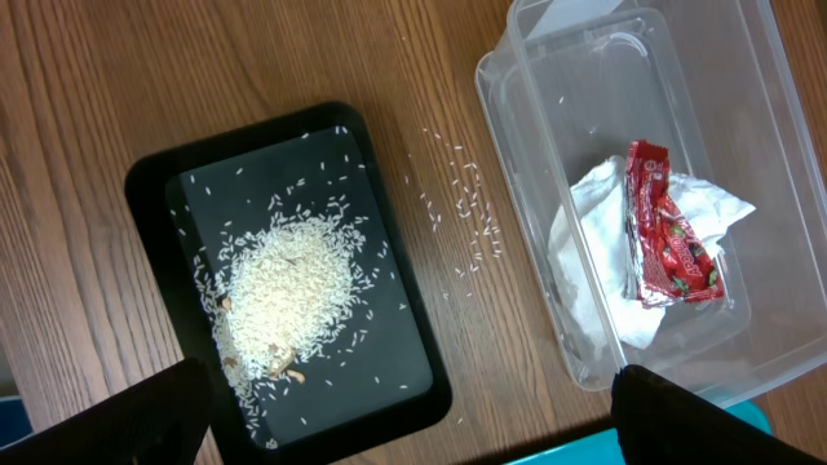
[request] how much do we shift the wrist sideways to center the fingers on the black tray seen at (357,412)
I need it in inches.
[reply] Left by 2.0 inches.
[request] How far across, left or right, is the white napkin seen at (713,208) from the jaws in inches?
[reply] Right by 9.7 inches.
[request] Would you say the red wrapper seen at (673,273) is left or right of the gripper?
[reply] Right.
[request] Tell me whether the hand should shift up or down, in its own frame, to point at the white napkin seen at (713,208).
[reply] Down.
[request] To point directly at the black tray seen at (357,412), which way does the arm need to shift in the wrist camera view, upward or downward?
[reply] Down.
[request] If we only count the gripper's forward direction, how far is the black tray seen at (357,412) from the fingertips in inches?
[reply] About 7.5 inches.
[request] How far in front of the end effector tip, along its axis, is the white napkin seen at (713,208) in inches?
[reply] About 9.8 inches.
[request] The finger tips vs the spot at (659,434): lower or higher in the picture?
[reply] Higher.
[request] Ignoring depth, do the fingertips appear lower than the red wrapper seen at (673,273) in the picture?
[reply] Yes.
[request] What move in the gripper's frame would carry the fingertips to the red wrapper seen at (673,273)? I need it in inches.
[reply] Right by 8.1 inches, down by 4.0 inches, forward by 8.4 inches.
